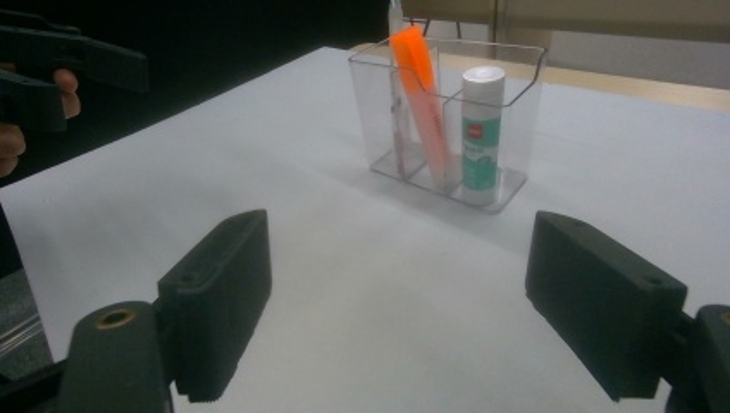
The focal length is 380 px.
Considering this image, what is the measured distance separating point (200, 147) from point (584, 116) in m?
0.41

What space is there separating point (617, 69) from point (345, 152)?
84.09 inches

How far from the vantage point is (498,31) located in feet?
5.51

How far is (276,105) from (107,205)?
8.98 inches

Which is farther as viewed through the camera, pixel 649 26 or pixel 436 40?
pixel 649 26

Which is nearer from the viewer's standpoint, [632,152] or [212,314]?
[212,314]

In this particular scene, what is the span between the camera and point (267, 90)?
539 millimetres

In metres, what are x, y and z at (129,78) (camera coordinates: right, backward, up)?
(-0.162, -0.257, 0.089)

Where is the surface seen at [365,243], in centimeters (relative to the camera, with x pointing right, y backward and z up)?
(0.1, -27.4, -2.7)

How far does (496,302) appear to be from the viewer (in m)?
0.22

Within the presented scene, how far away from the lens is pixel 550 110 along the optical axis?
380 millimetres

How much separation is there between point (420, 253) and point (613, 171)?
174mm

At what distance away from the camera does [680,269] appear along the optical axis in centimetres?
21.8

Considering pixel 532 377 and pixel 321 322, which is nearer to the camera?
pixel 532 377

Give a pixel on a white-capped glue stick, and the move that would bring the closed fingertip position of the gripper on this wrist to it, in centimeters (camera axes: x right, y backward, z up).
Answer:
(481, 140), offset (6.8, -13.3, 5.0)

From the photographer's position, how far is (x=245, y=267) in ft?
0.22

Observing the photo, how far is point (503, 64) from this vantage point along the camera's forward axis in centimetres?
26.6

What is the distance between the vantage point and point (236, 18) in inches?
26.10
